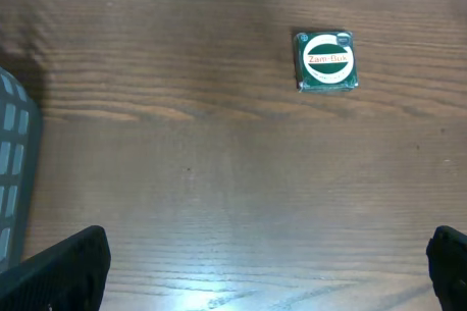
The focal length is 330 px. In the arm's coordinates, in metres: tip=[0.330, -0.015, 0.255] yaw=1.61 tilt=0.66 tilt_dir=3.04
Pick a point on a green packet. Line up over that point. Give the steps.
Green packet: at (325, 61)
Spot straight below the gripper: (237, 208)
Error right in the picture: about 0.091 m
Error up in the picture: about 0.157 m
Picture right, in the arm's axes = (cos(yaw), sin(yaw)) = (cos(1.61), sin(1.61)) = (-0.039, 0.999)
Picture up, in the arm's axes = (-sin(yaw), cos(yaw)) = (-0.999, -0.039)
Move = error right * picture right + error up * picture up = 0.091 * (-0.039, 0.999) + 0.157 * (-0.999, -0.039) = (-0.160, 0.085) m
New position = tip + move = (0.330, -0.015) + (-0.160, 0.085) = (0.170, 0.070) m
Distance to move = sqrt((-0.160)^2 + 0.085^2) = 0.181 m
Lined up already (within 0.02 m)? 0.181 >= 0.02, so no
